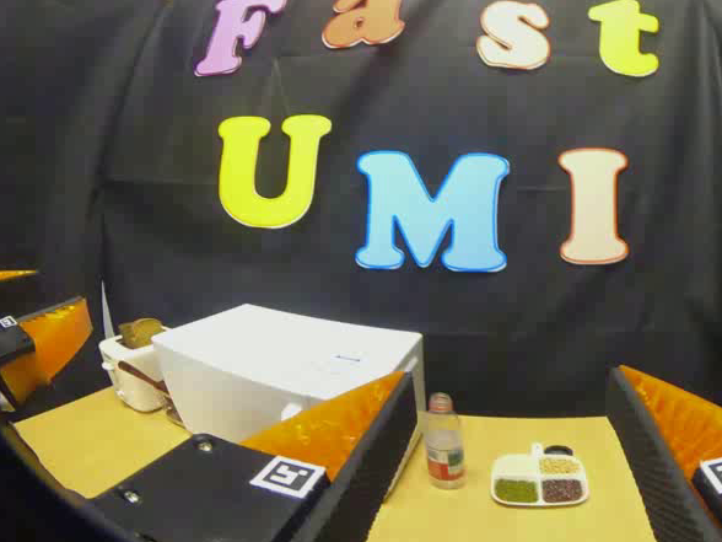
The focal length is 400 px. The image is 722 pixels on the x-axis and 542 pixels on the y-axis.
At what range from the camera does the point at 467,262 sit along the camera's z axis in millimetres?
867

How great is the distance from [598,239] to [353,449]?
86.2cm

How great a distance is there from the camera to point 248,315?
792mm

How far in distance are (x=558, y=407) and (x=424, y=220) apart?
615 mm

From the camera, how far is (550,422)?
27.62 inches

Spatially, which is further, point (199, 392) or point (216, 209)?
point (216, 209)

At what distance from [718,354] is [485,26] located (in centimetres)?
109.4

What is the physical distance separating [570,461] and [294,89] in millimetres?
1110

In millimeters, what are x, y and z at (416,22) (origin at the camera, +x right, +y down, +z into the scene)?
(87, -700, 814)

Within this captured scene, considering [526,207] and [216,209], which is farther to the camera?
[216,209]

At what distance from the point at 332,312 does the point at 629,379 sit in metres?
0.884

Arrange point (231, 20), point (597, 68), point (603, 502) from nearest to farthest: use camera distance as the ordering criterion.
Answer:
1. point (603, 502)
2. point (597, 68)
3. point (231, 20)

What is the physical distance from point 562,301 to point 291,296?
0.662 meters

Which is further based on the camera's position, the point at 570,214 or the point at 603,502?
the point at 570,214

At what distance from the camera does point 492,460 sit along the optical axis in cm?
61.6

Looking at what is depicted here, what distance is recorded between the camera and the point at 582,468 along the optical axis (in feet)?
1.694

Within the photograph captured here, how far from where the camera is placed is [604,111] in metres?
0.718

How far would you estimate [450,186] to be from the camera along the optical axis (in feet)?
2.804

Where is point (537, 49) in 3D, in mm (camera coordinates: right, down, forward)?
(389, -610, 744)

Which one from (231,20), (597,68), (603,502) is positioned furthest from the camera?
(231,20)

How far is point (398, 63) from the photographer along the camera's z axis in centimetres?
84.5

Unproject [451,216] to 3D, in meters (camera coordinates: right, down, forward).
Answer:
(0.202, -0.138, 0.863)

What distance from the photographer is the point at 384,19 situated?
0.834 metres
